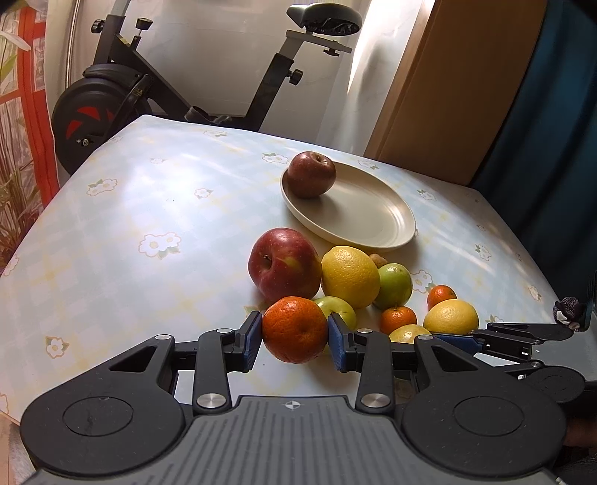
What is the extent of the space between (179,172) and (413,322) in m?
0.347

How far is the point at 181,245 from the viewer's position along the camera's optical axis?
270mm

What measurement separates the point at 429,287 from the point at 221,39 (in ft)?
3.567

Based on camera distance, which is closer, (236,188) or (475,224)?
(236,188)

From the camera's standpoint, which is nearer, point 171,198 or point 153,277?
point 153,277

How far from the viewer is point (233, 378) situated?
193 mm

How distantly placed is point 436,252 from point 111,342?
1.354 feet

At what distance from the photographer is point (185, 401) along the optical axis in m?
0.165

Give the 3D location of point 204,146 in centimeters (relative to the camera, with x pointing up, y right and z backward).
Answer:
(17.9, -14.9, -42.9)

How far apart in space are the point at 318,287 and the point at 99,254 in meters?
0.219

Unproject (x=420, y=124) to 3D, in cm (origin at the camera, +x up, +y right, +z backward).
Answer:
(29.1, 28.8, -54.0)

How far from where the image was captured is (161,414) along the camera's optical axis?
0.170ft

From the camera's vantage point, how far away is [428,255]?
364 millimetres

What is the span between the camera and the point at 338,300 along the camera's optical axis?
0.724 ft

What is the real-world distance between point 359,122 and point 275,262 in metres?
0.668

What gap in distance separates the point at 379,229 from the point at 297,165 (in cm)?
14.0

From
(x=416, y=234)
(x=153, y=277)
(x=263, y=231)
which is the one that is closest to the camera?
(x=153, y=277)

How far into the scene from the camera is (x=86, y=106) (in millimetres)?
651

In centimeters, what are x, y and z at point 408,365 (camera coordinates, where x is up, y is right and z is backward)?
(-4.3, 4.4, -9.3)

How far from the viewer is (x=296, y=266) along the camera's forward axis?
21.7 centimetres

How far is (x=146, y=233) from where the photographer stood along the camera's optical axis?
269 millimetres

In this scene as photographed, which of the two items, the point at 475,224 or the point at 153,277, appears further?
the point at 475,224

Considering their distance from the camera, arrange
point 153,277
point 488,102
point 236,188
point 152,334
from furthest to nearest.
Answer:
point 488,102, point 236,188, point 153,277, point 152,334
